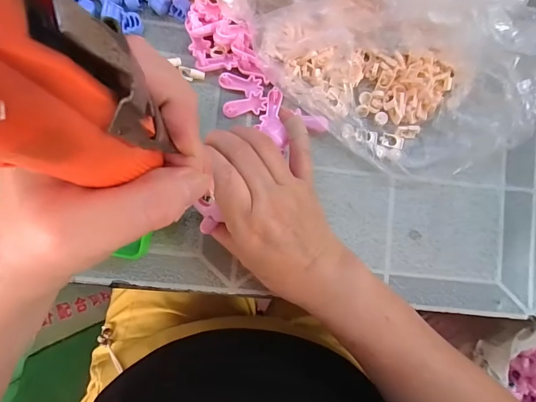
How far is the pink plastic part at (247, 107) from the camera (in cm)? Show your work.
Endpoints: (222, 108), (266, 104)
Actual size ≈ 4.0 cm
Apparent size = √((266 − 222)² + (108 − 104)²) = 44 px
Focal length ≈ 360 px
Distance from the camera = focal length × actual size / apparent size = 360 × 4.0 / 44 = 32.7 cm
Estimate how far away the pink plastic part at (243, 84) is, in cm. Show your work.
Endpoints: (218, 81), (263, 88)
Actual size ≈ 4.2 cm
Apparent size = √((263 − 218)² + (88 − 81)²) = 46 px
Distance from the camera = focal length × actual size / apparent size = 360 × 4.2 / 46 = 32.9 cm
